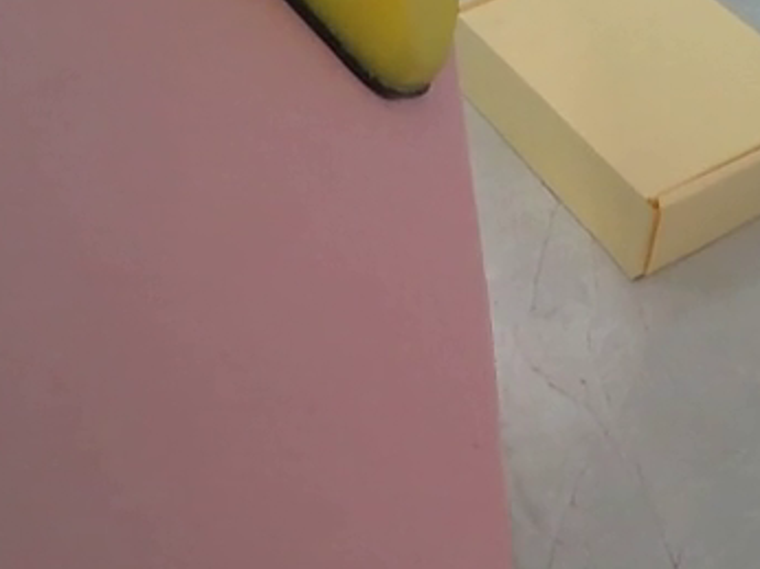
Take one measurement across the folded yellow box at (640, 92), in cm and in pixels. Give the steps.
Real size: about 11.3 cm
Endpoints: (544, 181), (730, 11)
Size in pixels = sqrt((730 - 544)^2 + (181 - 11)^2) = 252 px
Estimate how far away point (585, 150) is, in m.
0.341
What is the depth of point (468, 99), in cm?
41.2
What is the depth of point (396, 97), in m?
0.074
